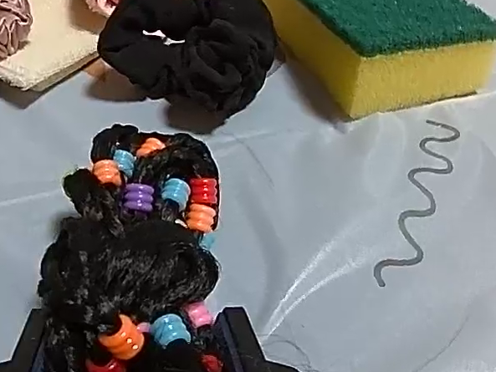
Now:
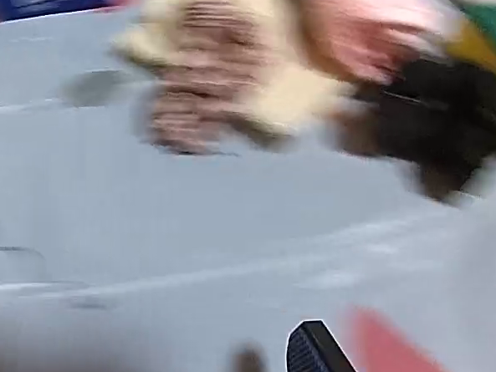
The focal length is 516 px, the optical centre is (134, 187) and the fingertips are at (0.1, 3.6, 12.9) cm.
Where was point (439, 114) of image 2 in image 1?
[179, 41]
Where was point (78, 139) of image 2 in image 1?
out of view
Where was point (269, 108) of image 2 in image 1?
[12, 65]
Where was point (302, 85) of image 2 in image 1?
[57, 43]
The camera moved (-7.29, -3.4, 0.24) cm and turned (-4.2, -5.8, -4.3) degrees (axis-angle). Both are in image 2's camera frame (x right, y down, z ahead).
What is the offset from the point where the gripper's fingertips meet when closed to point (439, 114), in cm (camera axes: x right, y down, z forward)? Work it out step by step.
In image 1: (179, 41)
Lens distortion: too large to triangulate
Depth by eye: about 16.1 cm
Right of the camera: about 11.0 cm
Down from the camera: about -2.6 cm
Offset = (right, down, depth) - fingertips = (11.0, -2.6, 16.1) - (0.1, 3.6, 12.9) = (10.9, -6.2, 3.2) cm
If I closed now, would that point be between the fingertips? no
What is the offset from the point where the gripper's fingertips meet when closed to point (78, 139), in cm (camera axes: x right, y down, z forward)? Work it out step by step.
In image 1: out of view, so can't triangulate
Depth by eye: about 21.1 cm
Right of the camera = (x - centre x) * depth / focal length = (78 - 134) * 21.1 / 516 = -2.3 cm
Down from the camera = (y - centre y) * depth / focal length = (139 - 187) * 21.1 / 516 = -2.0 cm
Offset = (right, down, depth) - fingertips = (-2.3, -2.0, 21.1) - (0.1, 3.6, 12.9) = (-2.4, -5.6, 8.2) cm
If I closed now, would that point be between the fingertips? no
